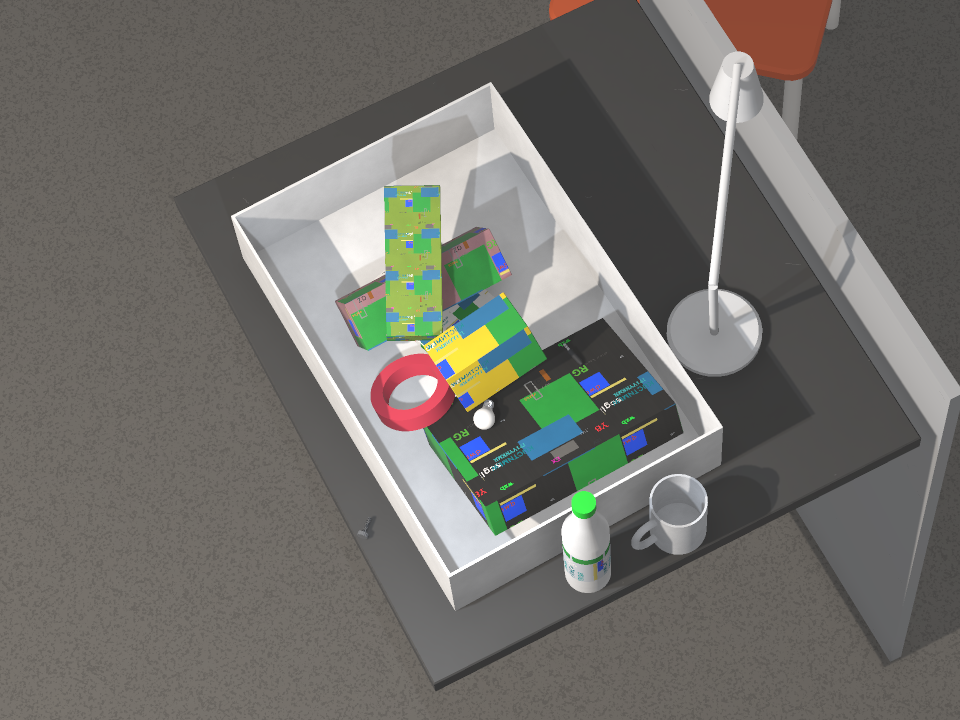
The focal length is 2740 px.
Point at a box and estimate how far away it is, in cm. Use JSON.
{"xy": [556, 428], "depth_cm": 351.7}
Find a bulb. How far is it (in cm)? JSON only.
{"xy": [485, 415], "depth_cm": 352.8}
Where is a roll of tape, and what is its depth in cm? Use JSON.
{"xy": [417, 413], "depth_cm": 356.3}
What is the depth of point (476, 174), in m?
3.805
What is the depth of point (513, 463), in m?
3.492
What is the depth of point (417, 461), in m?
3.622
